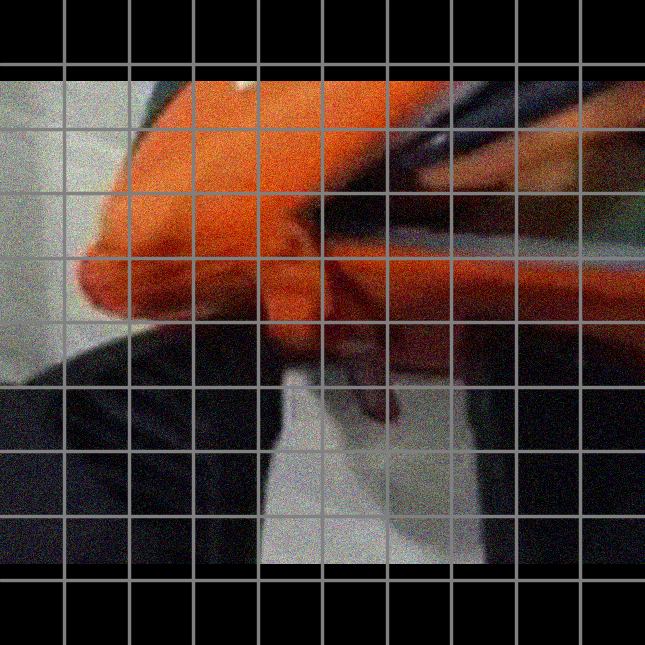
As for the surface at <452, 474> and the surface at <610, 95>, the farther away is the surface at <452, 474>.
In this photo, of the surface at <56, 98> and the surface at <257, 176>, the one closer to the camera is the surface at <257, 176>.
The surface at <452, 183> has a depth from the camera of 22 cm.
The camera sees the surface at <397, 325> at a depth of 20 cm.
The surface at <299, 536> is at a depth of 31 cm.
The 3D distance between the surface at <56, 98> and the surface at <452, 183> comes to 12 cm.
